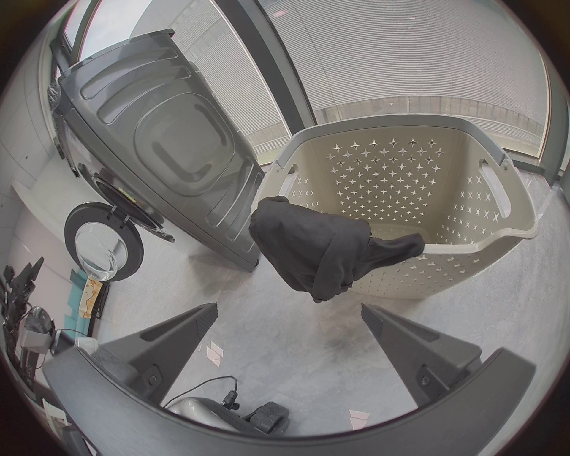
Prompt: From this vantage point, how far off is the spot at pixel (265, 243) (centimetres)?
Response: 18.3 cm, roughly.

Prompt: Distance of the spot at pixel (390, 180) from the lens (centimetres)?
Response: I'd estimate 32.1 cm.

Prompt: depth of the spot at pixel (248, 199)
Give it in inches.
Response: It's roughly 21.4 in from the lens.

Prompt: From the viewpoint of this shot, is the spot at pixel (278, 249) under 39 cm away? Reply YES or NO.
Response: YES

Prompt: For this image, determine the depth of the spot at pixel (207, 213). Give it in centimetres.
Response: That's 39.8 cm.

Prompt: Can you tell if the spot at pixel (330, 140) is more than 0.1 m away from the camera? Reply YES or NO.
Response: YES

